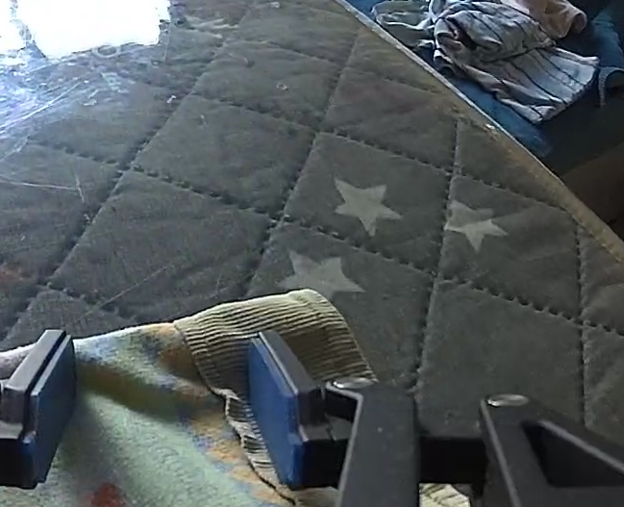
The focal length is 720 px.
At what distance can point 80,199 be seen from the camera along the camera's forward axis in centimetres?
21.7

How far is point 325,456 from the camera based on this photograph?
93 mm

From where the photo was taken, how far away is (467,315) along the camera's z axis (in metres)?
0.211

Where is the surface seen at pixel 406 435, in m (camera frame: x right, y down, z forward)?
(0.012, 0.023, 0.087)

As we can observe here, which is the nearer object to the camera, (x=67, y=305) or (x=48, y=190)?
(x=67, y=305)

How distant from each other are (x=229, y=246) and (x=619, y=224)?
1.355 metres

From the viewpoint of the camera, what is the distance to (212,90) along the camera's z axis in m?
0.275

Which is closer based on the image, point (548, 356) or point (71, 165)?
point (548, 356)

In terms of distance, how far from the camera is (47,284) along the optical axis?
18.9 centimetres

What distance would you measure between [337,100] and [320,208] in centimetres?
6.9

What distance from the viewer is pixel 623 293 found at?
23.1 centimetres

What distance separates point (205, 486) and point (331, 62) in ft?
0.710

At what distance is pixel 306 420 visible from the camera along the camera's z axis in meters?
0.098

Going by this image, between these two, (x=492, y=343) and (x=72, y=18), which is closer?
(x=492, y=343)

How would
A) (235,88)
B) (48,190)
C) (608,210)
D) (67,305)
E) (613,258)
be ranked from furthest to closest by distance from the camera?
(608,210), (235,88), (613,258), (48,190), (67,305)

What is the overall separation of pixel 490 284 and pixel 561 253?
3.6 centimetres

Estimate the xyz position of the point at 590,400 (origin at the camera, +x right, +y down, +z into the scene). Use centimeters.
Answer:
(8.2, 4.3, 19.5)

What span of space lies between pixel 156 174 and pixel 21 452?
0.507 feet

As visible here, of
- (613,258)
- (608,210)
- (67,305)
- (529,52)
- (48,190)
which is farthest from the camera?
(608,210)

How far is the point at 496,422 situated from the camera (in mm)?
88

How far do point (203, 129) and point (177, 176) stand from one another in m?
0.030

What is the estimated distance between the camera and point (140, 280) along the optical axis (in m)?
0.197

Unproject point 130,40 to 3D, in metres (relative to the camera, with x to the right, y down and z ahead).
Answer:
(-0.077, -0.092, 0.294)
